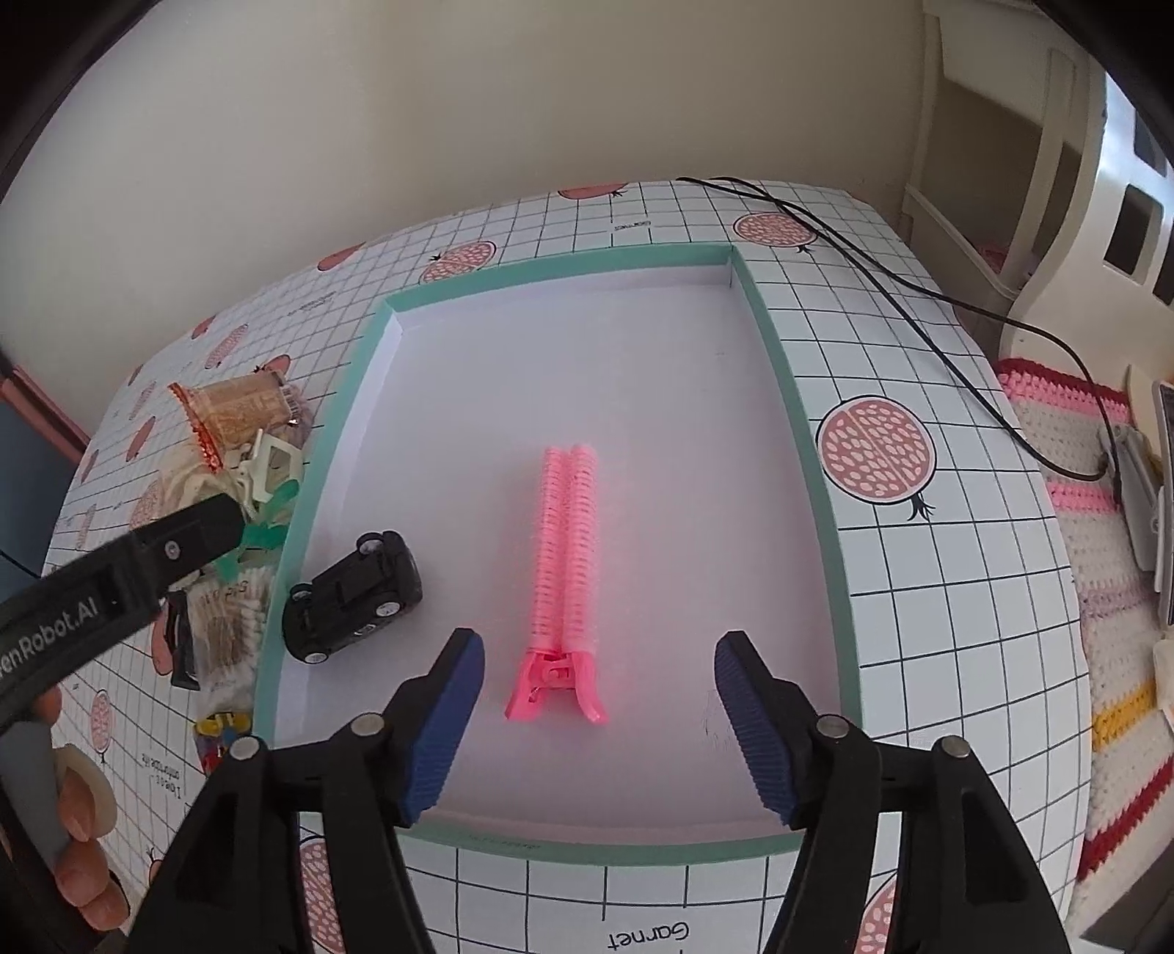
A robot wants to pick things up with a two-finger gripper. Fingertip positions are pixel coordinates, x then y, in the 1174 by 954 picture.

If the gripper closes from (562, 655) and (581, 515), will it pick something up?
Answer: No

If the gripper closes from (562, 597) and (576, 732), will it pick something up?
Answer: No

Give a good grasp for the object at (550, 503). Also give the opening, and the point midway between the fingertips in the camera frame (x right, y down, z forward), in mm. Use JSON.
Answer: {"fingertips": [[517, 586], [630, 585]], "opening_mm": 44, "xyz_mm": [-9, 26, 169]}

